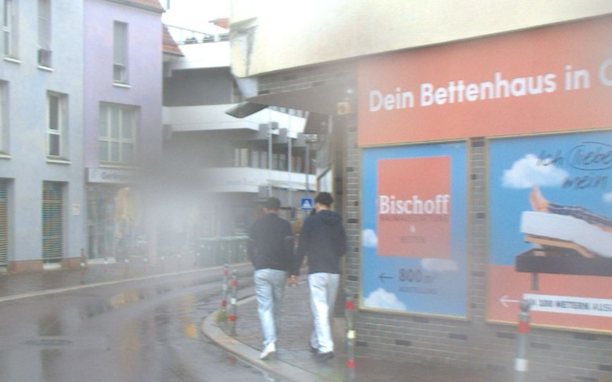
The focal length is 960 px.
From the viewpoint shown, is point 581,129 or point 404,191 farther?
point 404,191

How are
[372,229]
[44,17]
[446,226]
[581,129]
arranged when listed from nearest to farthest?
[581,129]
[446,226]
[372,229]
[44,17]

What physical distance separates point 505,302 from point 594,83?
7.48 feet

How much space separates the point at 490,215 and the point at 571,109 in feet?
4.45

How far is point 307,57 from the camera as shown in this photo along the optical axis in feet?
38.9

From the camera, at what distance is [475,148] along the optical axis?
10.2 metres

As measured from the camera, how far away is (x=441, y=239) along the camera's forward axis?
10.5 metres

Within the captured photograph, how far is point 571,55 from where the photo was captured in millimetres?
9361

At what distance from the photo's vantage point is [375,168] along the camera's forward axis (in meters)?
11.2

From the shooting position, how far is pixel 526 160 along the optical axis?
977 centimetres

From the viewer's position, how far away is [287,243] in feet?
37.5

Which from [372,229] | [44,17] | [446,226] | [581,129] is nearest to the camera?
[581,129]

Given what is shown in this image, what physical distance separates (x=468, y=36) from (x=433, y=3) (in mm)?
537

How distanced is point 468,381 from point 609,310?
1770 millimetres

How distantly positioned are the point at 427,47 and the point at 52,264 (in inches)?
935

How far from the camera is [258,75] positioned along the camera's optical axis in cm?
1265

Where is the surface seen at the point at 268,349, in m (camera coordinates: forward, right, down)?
(11.17, -0.43, 1.77)

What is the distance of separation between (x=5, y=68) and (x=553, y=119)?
23.1 meters

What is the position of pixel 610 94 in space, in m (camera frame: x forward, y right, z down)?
(9.06, 2.84, -0.85)

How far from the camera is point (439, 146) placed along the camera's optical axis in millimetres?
10539

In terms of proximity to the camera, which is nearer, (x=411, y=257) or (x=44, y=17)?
(x=411, y=257)

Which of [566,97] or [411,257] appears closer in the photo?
[566,97]

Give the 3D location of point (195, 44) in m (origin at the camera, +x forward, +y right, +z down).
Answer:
(57.11, -6.56, -8.28)
